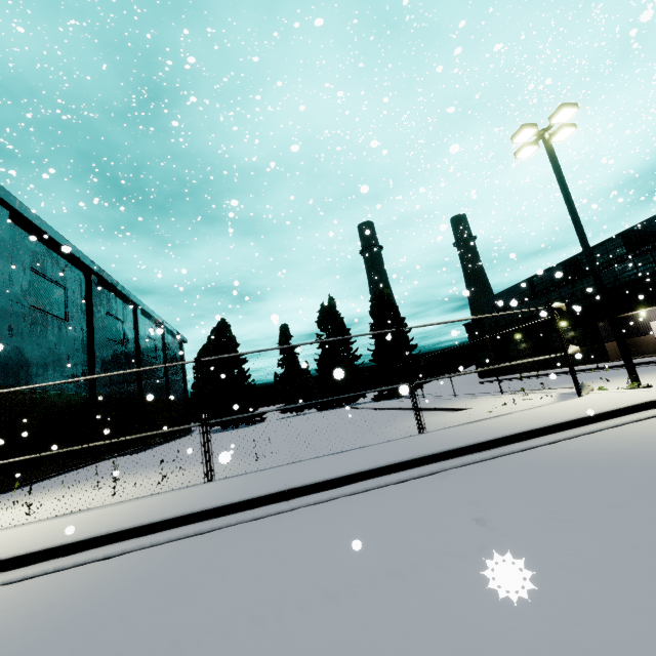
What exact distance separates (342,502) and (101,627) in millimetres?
3312

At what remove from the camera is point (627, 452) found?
5.20m

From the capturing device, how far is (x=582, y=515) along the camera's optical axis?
3508 millimetres

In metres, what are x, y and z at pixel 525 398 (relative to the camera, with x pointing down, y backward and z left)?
(2.70, -12.62, -7.59)

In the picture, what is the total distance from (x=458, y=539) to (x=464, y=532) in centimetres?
18

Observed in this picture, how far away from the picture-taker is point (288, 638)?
2.51 m

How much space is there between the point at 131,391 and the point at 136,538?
33032mm

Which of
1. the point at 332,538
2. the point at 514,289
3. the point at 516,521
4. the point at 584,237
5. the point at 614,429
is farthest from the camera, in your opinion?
the point at 514,289

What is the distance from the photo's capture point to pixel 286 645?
96.2 inches

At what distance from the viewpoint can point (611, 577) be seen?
250cm

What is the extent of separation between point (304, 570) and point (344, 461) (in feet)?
12.6

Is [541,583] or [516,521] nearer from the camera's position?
[541,583]

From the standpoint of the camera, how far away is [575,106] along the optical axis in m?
11.6

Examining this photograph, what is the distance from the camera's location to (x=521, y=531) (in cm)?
340

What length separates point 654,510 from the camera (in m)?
3.31

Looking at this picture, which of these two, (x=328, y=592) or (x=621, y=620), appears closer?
(x=621, y=620)

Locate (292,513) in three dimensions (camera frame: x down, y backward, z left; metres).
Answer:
(3.01, -5.34, 0.58)

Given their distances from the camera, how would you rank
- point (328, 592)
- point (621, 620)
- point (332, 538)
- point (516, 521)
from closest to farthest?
point (621, 620), point (328, 592), point (516, 521), point (332, 538)

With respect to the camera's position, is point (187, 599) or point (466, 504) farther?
point (466, 504)

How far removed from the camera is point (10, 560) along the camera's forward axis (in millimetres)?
4984

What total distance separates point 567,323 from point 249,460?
32.6 meters

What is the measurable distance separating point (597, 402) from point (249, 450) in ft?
39.9

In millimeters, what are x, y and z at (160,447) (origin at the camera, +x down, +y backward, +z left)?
(12139, -33344, 17037)
